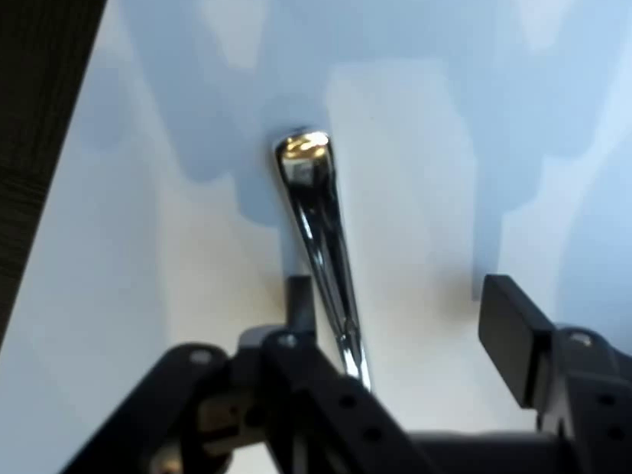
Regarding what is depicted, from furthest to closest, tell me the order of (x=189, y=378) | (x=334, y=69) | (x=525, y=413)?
(x=525, y=413) > (x=334, y=69) > (x=189, y=378)

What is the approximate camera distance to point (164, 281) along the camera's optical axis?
165 mm

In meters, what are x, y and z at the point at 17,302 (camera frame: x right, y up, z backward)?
(-0.088, -0.019, -0.161)

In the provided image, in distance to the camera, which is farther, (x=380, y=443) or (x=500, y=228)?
(x=500, y=228)

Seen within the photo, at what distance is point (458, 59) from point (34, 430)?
0.17 m

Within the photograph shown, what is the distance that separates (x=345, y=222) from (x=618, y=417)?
0.294 ft

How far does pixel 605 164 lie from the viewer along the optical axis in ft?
0.55

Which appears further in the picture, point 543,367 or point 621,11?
point 621,11

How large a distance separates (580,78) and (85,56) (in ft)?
2.29

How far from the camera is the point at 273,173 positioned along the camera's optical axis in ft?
0.52

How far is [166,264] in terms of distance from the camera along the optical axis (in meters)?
0.16

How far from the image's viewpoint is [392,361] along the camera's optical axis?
0.18 m

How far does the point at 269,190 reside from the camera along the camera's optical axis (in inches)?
6.33

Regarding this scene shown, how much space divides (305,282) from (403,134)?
0.05 m

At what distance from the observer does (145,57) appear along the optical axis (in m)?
0.15

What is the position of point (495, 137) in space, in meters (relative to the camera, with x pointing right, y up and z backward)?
(0.051, 0.028, -0.163)

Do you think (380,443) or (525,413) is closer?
(380,443)

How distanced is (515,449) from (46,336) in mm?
135

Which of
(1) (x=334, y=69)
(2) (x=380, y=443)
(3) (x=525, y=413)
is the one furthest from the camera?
(3) (x=525, y=413)

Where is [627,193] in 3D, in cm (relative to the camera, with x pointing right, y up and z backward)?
(9.2, 1.3, -17.1)

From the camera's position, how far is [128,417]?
0.317ft

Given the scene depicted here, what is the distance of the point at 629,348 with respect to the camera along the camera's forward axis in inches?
7.31

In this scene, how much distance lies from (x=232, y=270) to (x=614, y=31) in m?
0.13
